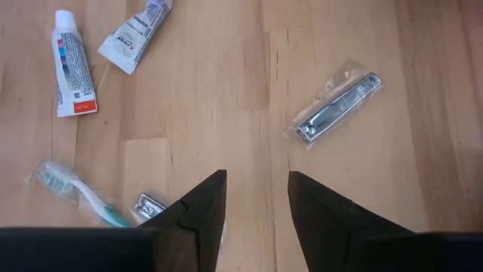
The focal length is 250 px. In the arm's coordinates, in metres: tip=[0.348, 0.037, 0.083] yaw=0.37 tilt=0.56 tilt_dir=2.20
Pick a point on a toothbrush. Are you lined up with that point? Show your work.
Toothbrush: pixel (59, 180)
Going straight down, the gripper lands at: (271, 181)
Gap right in the picture ≈ -0.185 m
Gap up in the picture ≈ 0.001 m
Picture right, in the arm's axes = (cos(yaw), sin(yaw)) = (cos(0.37), sin(0.37)) = (0.932, 0.362)
Picture up, in the arm's axes = (-sin(yaw), cos(yaw)) = (-0.362, 0.932)
Move = gap right × picture right + gap up × picture up = -0.185 × (0.932, 0.362) + 0.001 × (-0.362, 0.932) = (-0.173, -0.066) m
Target = tip + move = (0.348, 0.037) + (-0.173, -0.066) = (0.175, -0.029) m
Distance to move = √((-0.173)² + (-0.066)²) = 0.185 m
Lined up (within 0.02 m)? 0.185 ≥ 0.02, so no
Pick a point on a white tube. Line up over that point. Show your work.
White tube: pixel (123, 47)
Going straight down, the gripper lands at: (271, 181)
Gap right in the picture ≈ -0.134 m
Gap up in the picture ≈ 0.123 m
Picture right, in the arm's axes = (cos(yaw), sin(yaw)) = (cos(0.37), sin(0.37)) = (0.932, 0.362)
Picture up, in the arm's axes = (-sin(yaw), cos(yaw)) = (-0.362, 0.932)
Move = gap right × picture right + gap up × picture up = -0.134 × (0.932, 0.362) + 0.123 × (-0.362, 0.932) = (-0.169, 0.066) m
Target = tip + move = (0.348, 0.037) + (-0.169, 0.066) = (0.179, 0.103) m
Distance to move = √((-0.169)² + 0.066²) = 0.181 m
Lined up to begin with (within 0.02 m)? 0.181 ≥ 0.02, so no
